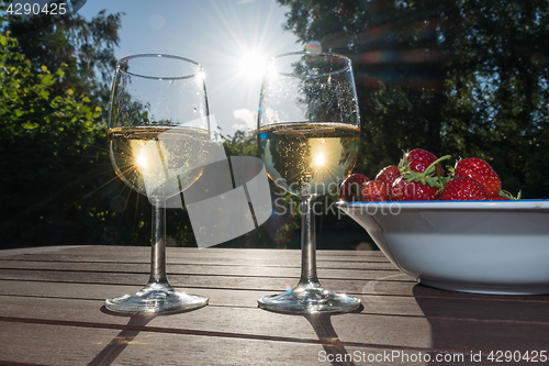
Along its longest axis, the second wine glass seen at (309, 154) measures 18 cm.
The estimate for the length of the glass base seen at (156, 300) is 6 cm.
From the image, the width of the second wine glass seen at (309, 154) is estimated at 7 cm.
